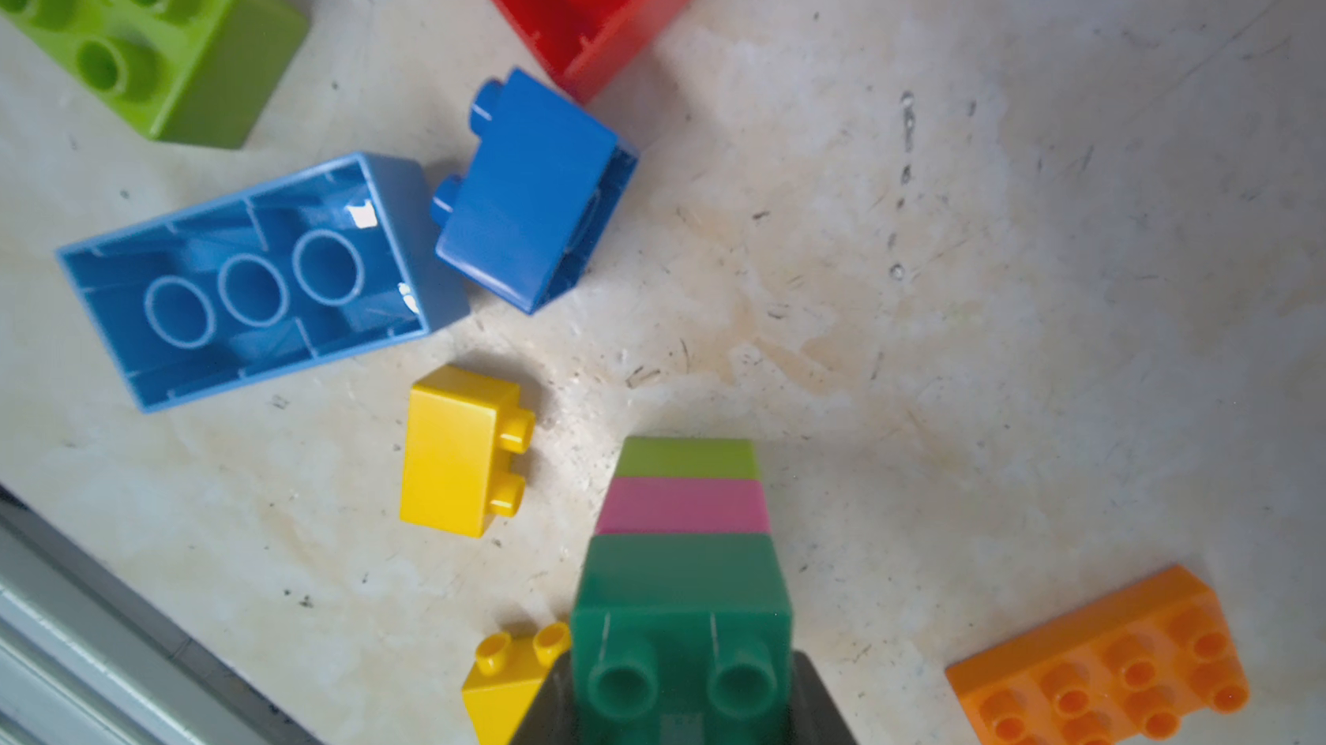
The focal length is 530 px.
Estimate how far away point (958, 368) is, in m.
0.121
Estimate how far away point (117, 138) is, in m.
0.115
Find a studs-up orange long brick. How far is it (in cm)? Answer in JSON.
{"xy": [1132, 662], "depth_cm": 12.5}
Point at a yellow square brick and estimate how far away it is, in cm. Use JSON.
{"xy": [468, 422], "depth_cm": 11.4}
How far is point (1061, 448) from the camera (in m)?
0.125
